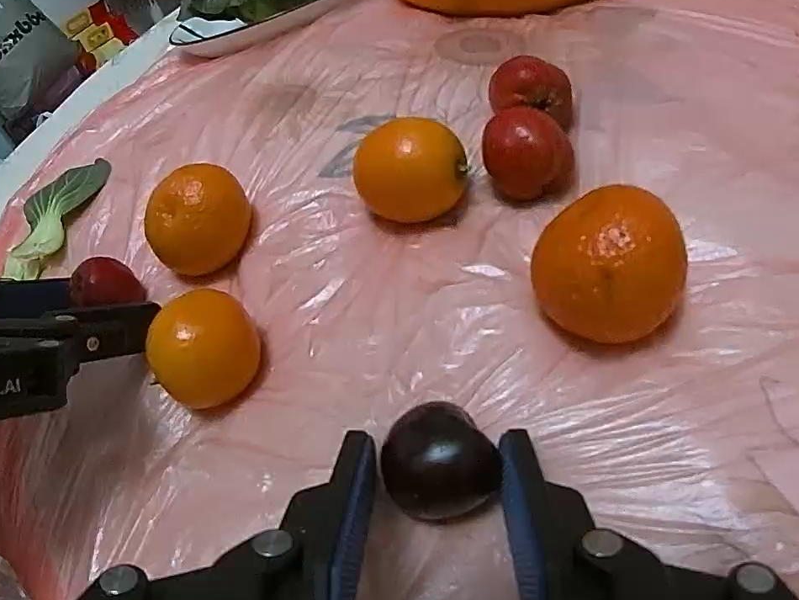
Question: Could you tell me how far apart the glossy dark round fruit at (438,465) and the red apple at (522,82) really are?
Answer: 0.145 m

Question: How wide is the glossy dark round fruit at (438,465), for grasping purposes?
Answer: 0.026 m

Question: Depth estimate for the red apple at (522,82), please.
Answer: 0.183 m

